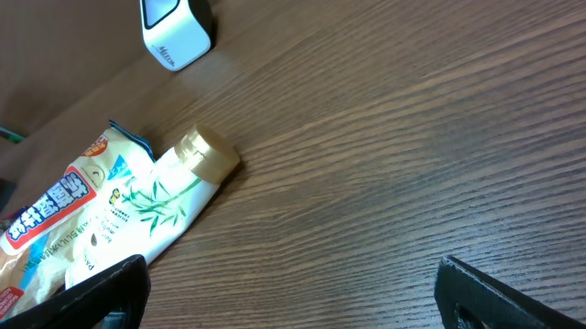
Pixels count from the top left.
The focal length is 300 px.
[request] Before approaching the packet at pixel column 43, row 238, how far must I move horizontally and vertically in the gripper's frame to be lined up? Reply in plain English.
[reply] You'd move 9.7 inches left and 4.7 inches down.
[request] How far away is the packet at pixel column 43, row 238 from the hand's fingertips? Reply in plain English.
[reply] I estimate 12.5 inches.
